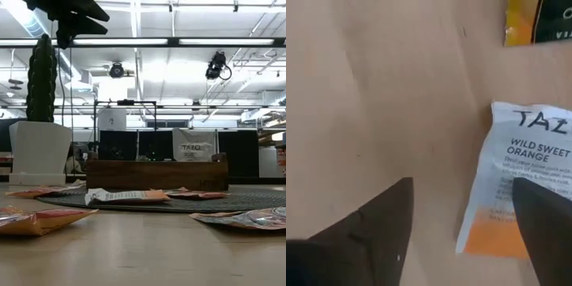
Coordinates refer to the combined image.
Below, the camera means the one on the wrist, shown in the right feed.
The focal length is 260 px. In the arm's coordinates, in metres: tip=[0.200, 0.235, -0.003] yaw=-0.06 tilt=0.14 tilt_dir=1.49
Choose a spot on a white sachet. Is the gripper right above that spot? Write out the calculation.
White sachet: pixel (555, 179)
Going straight down, the gripper lands at: (464, 180)
Error right in the image ≈ 0.040 m
Error up in the image ≈ 0.002 m
Image right, in the arm's axes = (cos(yaw), sin(yaw)) = (cos(-0.06), sin(-0.06)) = (0.998, -0.060)
Image up, in the arm's axes = (-sin(yaw), cos(yaw)) = (0.060, 0.998)
Move = error right × image right + error up × image up = 0.040 × (0.998, -0.060) + 0.002 × (0.060, 0.998) = (0.040, 0.000) m
New position = tip + move = (0.200, 0.235) + (0.040, 0.000) = (0.240, 0.235) m
Distance to move = √(0.040² + 0.000²) = 0.040 m
Lined up (within 0.02 m)? 0.040 ≥ 0.02, so no
